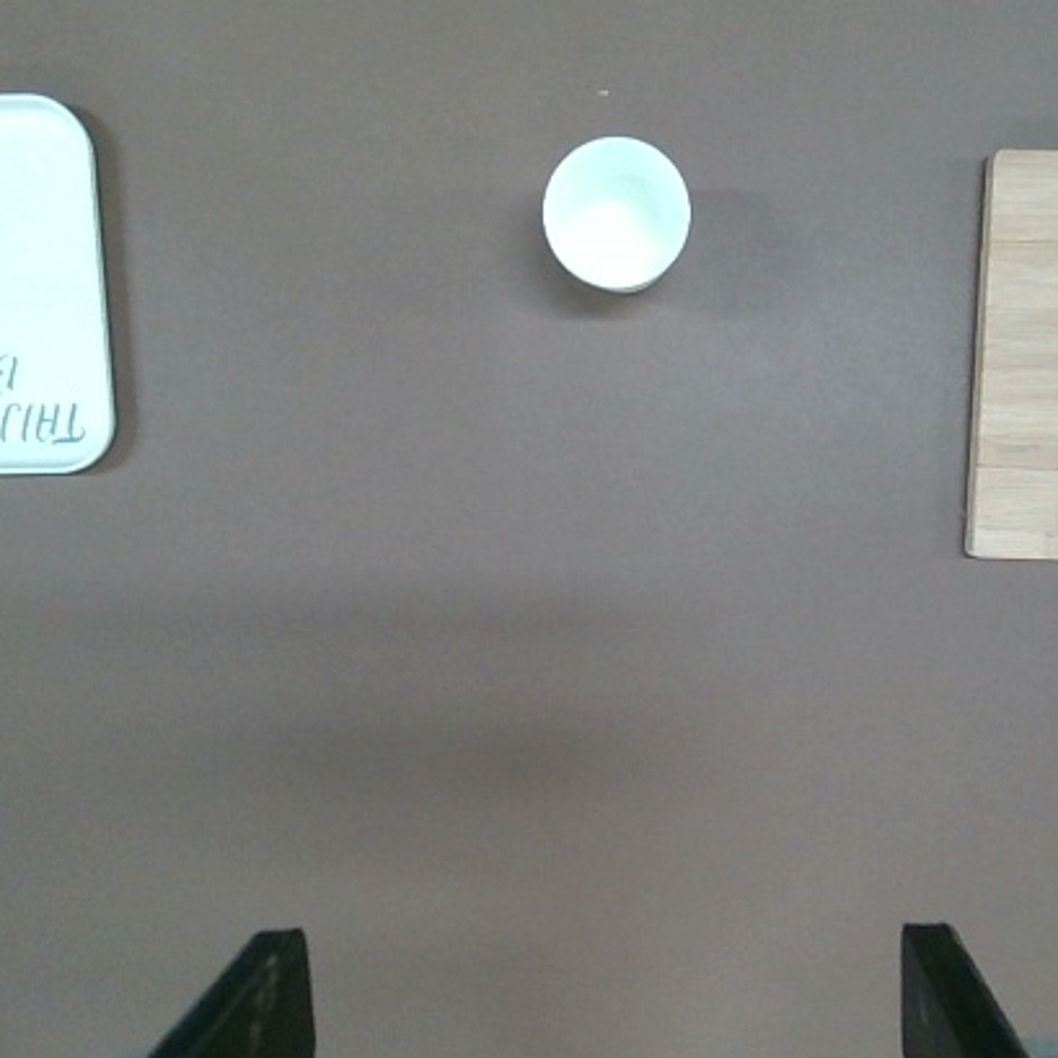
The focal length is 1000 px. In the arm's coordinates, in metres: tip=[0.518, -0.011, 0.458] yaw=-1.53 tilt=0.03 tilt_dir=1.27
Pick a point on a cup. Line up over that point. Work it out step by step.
Cup: pixel (616, 197)
Going straight down, the gripper lands at: (666, 592)
Offset right in the picture ≈ -0.022 m
Offset up in the picture ≈ 0.220 m
Picture right, in the arm's axes = (cos(yaw), sin(yaw)) = (cos(-1.53), sin(-1.53)) = (0.041, -0.999)
Picture up, in the arm's axes = (-sin(yaw), cos(yaw)) = (0.999, 0.041)
Move = offset right × picture right + offset up × picture up = -0.022 × (0.041, -0.999) + 0.220 × (0.999, 0.041) = (0.219, 0.031) m
Target = tip + move = (0.518, -0.011) + (0.219, 0.031) = (0.737, 0.020) m
Distance to move = √(0.219² + 0.031²) = 0.221 m
Already lined up (within 0.02 m)? 0.221 ≥ 0.02, so no
